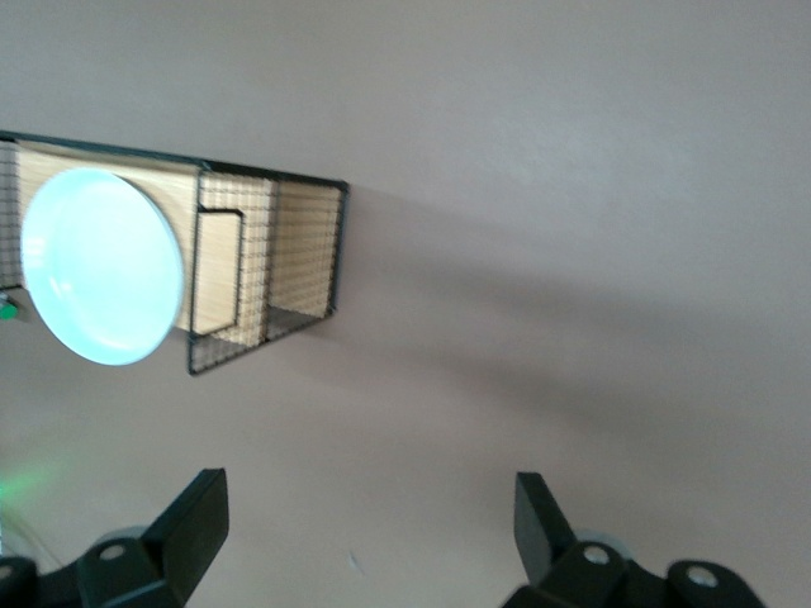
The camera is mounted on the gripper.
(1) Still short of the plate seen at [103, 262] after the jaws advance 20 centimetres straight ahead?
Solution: Yes
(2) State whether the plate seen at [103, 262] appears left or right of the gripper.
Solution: left
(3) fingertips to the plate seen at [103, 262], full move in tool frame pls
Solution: 28.3 centimetres to the left, 6.5 centimetres up, 32.1 centimetres forward
